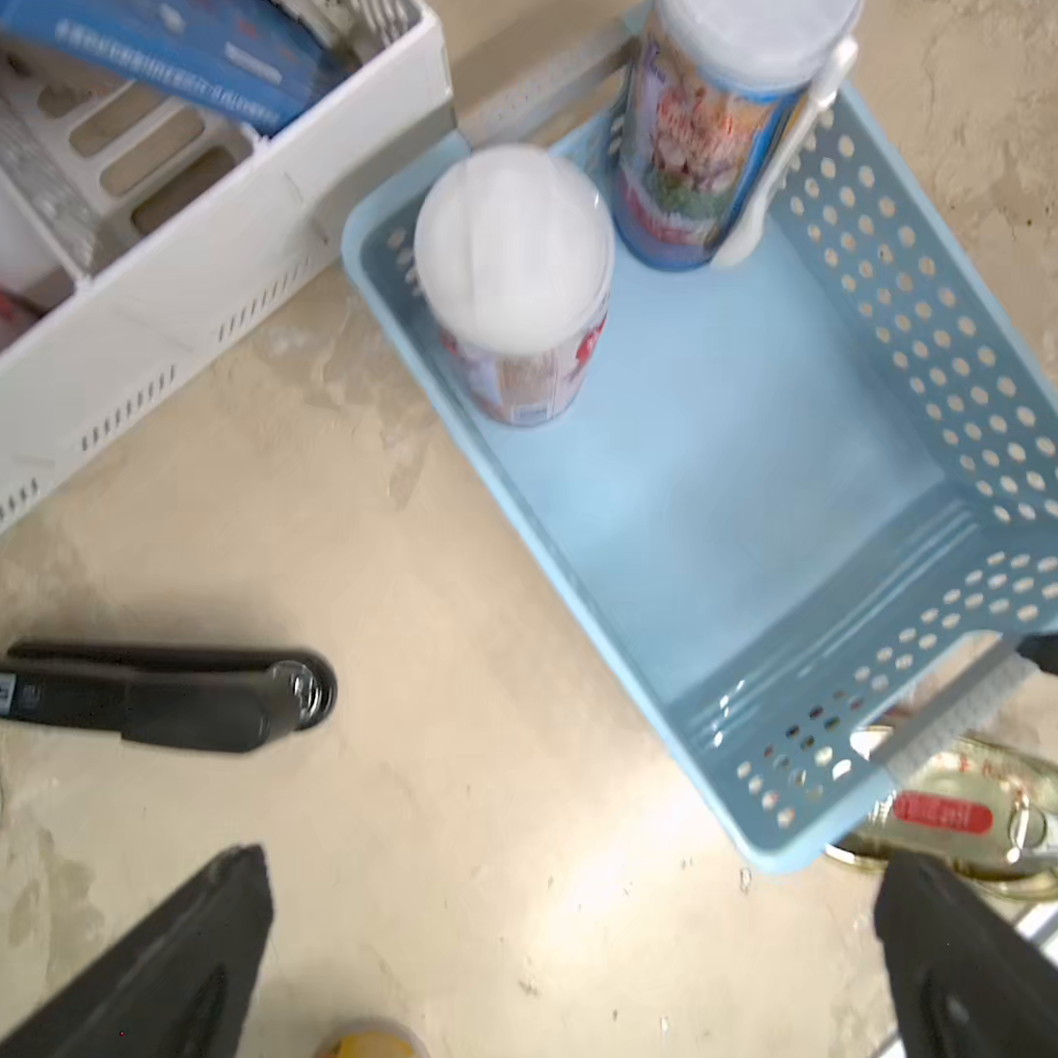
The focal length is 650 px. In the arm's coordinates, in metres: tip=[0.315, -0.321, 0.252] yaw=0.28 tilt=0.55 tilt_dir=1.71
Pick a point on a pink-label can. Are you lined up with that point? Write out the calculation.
Pink-label can: pixel (516, 288)
Going straight down, the gripper lands at: (543, 660)
Error right in the image ~ -0.011 m
Error up in the image ~ 0.126 m
Image right, in the arm's axes = (cos(yaw), sin(yaw)) = (cos(0.28), sin(0.28)) = (0.961, 0.276)
Image up, in the arm's axes = (-sin(yaw), cos(yaw)) = (-0.276, 0.961)
Move = error right * image right + error up * image up = -0.011 * (0.961, 0.276) + 0.126 * (-0.276, 0.961) = (-0.045, 0.118) m
Goal = tip + move = (0.315, -0.321) + (-0.045, 0.118) = (0.270, -0.203) m
Distance to move = sqrt((-0.045)**2 + 0.118**2) = 0.126 m
Lined up (within 0.02 m)? 0.126 >= 0.02, so no
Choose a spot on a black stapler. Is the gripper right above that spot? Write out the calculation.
Black stapler: pixel (145, 693)
Going straight down, the gripper lands at: (543, 660)
Error right in the image ~ -0.163 m
Error up in the image ~ -0.003 m
Image right, in the arm's axes = (cos(yaw), sin(yaw)) = (cos(0.28), sin(0.28)) = (0.961, 0.276)
Image up, in the arm's axes = (-sin(yaw), cos(yaw)) = (-0.276, 0.961)
Move = error right * image right + error up * image up = -0.163 * (0.961, 0.276) + (-0.003) * (-0.276, 0.961) = (-0.156, -0.048) m
Goal = tip + move = (0.315, -0.321) + (-0.156, -0.048) = (0.159, -0.369) m
Distance to move = sqrt((-0.156)**2 + (-0.048)**2) = 0.163 m
Lined up (within 0.02 m)? 0.163 >= 0.02, so no
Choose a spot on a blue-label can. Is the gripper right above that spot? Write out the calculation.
Blue-label can: pixel (727, 107)
Going straight down, the gripper lands at: (543, 660)
Error right in the image ~ 0.058 m
Error up in the image ~ 0.184 m
Image right, in the arm's axes = (cos(yaw), sin(yaw)) = (cos(0.28), sin(0.28)) = (0.961, 0.276)
Image up, in the arm's axes = (-sin(yaw), cos(yaw)) = (-0.276, 0.961)
Move = error right * image right + error up * image up = 0.058 * (0.961, 0.276) + 0.184 * (-0.276, 0.961) = (0.005, 0.193) m
Goal = tip + move = (0.315, -0.321) + (0.005, 0.193) = (0.320, -0.128) m
Distance to move = sqrt(0.005**2 + 0.193**2) = 0.193 m
Lined up (within 0.02 m)? 0.193 >= 0.02, so no
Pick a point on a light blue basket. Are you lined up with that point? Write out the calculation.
Light blue basket: pixel (735, 437)
Going straight down, the gripper lands at: (543, 660)
Error right in the image ~ 0.102 m
Error up in the image ~ 0.107 m
Image right, in the arm's axes = (cos(yaw), sin(yaw)) = (cos(0.28), sin(0.28)) = (0.961, 0.276)
Image up, in the arm's axes = (-sin(yaw), cos(yaw)) = (-0.276, 0.961)
Move = error right * image right + error up * image up = 0.102 * (0.961, 0.276) + 0.107 * (-0.276, 0.961) = (0.068, 0.131) m
Goal = tip + move = (0.315, -0.321) + (0.068, 0.131) = (0.383, -0.190) m
Distance to move = sqrt(0.068**2 + 0.131**2) = 0.148 m
Lined up (within 0.02 m)? 0.148 >= 0.02, so no
